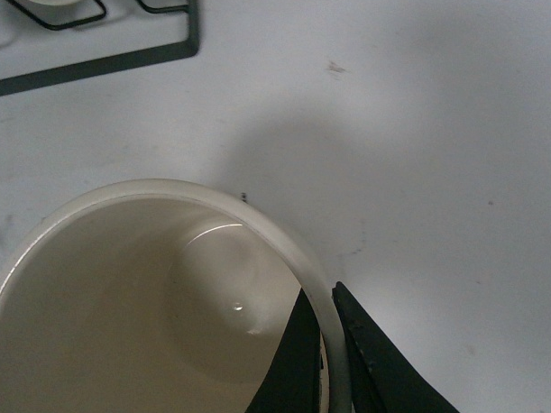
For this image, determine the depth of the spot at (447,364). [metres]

In camera coordinates, the spot at (447,364) has a depth of 0.158 metres.

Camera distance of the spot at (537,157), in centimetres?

The spot at (537,157) has a depth from the camera of 16.6 centimetres.

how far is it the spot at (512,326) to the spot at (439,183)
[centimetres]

In the real scene, the spot at (512,326) and the spot at (439,183) are separated by 7.1 centimetres, point to point.

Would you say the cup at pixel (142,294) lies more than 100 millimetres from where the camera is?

yes

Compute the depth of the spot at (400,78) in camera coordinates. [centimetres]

Relative to the camera, the spot at (400,78) sits at a depth of 18.5 centimetres.

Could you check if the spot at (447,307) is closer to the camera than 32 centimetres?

yes

